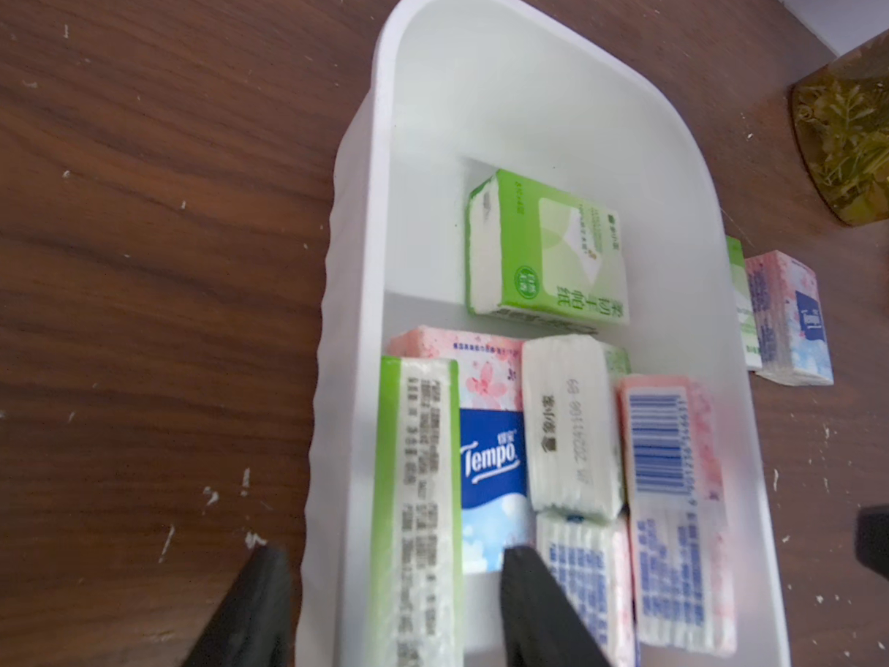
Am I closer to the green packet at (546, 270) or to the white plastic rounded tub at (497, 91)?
green packet

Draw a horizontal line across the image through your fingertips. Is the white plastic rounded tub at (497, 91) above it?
yes

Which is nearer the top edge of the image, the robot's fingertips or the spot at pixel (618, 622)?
the robot's fingertips

